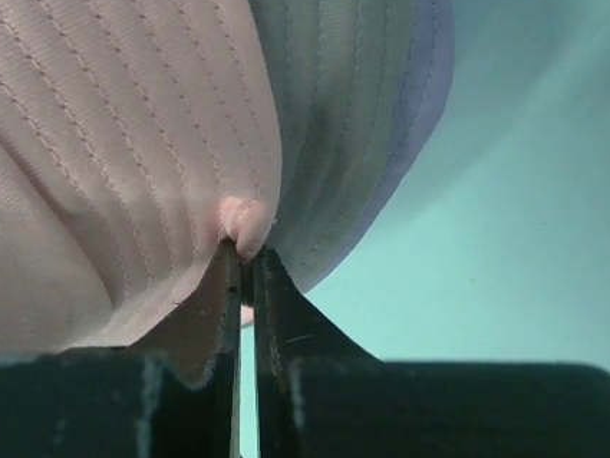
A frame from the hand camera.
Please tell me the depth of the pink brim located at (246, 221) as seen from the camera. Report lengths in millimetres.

I'd say 136 mm.

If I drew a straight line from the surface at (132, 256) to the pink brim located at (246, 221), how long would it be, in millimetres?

roughly 29 mm

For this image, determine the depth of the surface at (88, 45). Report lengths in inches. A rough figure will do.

Its depth is about 4 in.

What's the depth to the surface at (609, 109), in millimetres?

Estimated at 194 mm.

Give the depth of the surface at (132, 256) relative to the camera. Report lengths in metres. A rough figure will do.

0.13 m from the camera.

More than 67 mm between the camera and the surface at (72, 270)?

Yes.

